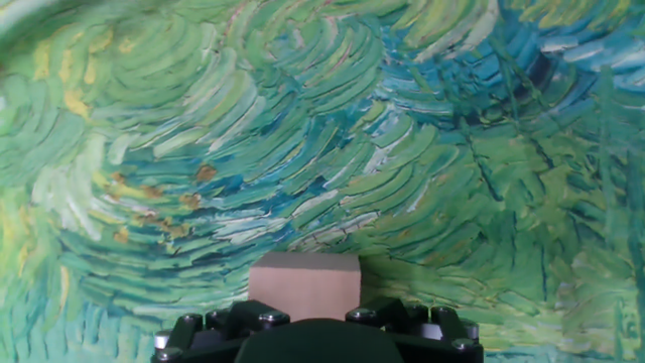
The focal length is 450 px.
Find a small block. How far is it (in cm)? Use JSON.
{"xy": [305, 285], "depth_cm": 23.2}
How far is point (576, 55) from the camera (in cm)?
28.1
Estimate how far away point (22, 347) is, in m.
0.30
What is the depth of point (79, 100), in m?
0.30
